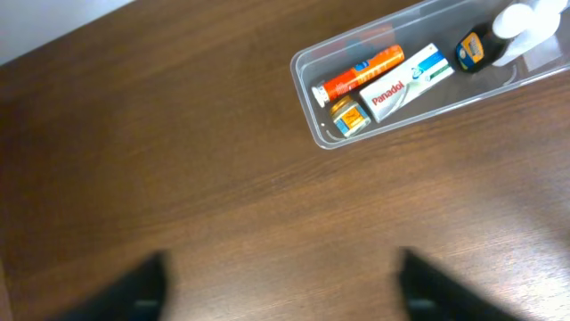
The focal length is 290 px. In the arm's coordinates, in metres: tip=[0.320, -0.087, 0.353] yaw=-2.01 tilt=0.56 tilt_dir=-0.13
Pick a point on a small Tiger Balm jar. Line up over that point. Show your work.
Small Tiger Balm jar: at (351, 119)
Going straight down, the gripper lands at: (328, 201)
Gap right in the picture ≈ 0.035 m
Gap up in the picture ≈ 0.121 m
Picture right, in the arm's axes = (cos(yaw), sin(yaw)) = (cos(-2.01), sin(-2.01)) = (-0.425, -0.905)
Picture up, in the arm's axes = (-sin(yaw), cos(yaw)) = (0.905, -0.425)
Move = gap right × picture right + gap up × picture up = 0.035 × (-0.425, -0.905) + 0.121 × (0.905, -0.425) = (0.095, -0.083) m
New position = tip + move = (0.320, -0.087) + (0.095, -0.083) = (0.415, -0.170) m
Length of the move = √(0.095² + (-0.083)²) = 0.126 m
Already lined up (within 0.02 m)? 0.126 ≥ 0.02, so no
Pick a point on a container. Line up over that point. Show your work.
Container: at (436, 21)
Going straight down, the gripper lands at: (328, 201)
Gap right in the picture ≈ 0.153 m
Gap up in the picture ≈ 0.254 m
Picture right, in the arm's axes = (cos(yaw), sin(yaw)) = (cos(-2.01), sin(-2.01)) = (-0.425, -0.905)
Picture up, in the arm's axes = (-sin(yaw), cos(yaw)) = (0.905, -0.425)
Move = gap right × picture right + gap up × picture up = 0.153 × (-0.425, -0.905) + 0.254 × (0.905, -0.425) = (0.165, -0.246) m
New position = tip + move = (0.320, -0.087) + (0.165, -0.246) = (0.485, -0.333) m
Length of the move = √(0.165² + (-0.246)²) = 0.296 m
Already lined up (within 0.02 m)? 0.296 ≥ 0.02, so no
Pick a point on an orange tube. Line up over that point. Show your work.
Orange tube: at (372, 67)
Going straight down, the gripper lands at: (328, 201)
Gap right in the picture ≈ 0.066 m
Gap up in the picture ≈ 0.197 m
Picture right, in the arm's axes = (cos(yaw), sin(yaw)) = (cos(-2.01), sin(-2.01)) = (-0.425, -0.905)
Picture up, in the arm's axes = (-sin(yaw), cos(yaw)) = (0.905, -0.425)
Move = gap right × picture right + gap up × picture up = 0.066 × (-0.425, -0.905) + 0.197 × (0.905, -0.425) = (0.150, -0.143) m
New position = tip + move = (0.320, -0.087) + (0.150, -0.143) = (0.470, -0.230) m
Length of the move = √(0.150² + (-0.143)²) = 0.207 m
Already lined up (within 0.02 m)? 0.207 ≥ 0.02, so no
